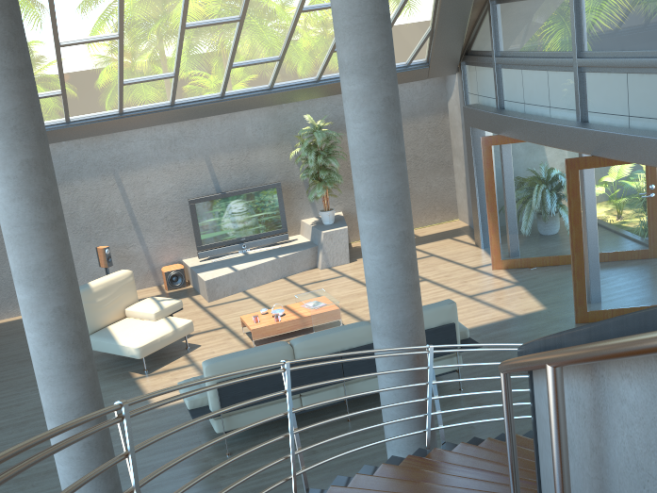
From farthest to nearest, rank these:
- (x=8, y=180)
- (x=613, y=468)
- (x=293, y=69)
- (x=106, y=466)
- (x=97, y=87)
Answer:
(x=293, y=69), (x=97, y=87), (x=8, y=180), (x=106, y=466), (x=613, y=468)

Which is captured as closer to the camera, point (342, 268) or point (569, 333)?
point (569, 333)

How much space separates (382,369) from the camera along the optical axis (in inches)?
239

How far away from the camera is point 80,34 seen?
31.8 ft

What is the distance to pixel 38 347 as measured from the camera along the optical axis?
5120 millimetres

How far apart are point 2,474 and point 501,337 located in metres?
8.80

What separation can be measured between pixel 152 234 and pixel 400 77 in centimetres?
479

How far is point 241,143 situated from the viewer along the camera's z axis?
45.7 feet

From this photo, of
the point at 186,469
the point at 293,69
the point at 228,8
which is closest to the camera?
the point at 186,469

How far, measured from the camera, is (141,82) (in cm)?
1124

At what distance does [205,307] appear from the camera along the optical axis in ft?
40.8

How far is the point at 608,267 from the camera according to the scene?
984cm

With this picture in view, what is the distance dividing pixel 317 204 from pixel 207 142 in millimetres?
2220

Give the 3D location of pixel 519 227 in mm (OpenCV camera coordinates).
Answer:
(2748, -273, 12199)

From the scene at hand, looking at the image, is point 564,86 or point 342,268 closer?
point 564,86

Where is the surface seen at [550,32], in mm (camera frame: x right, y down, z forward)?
(2728, -2643, 10456)

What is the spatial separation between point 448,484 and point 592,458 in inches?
113

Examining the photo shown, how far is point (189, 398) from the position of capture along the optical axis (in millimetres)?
8009

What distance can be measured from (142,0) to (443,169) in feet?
24.2

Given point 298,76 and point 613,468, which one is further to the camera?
point 298,76

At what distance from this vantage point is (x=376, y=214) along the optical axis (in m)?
5.71

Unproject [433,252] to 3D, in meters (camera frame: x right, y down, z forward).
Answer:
(1.70, 0.09, 13.75)

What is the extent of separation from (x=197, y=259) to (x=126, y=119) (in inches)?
113
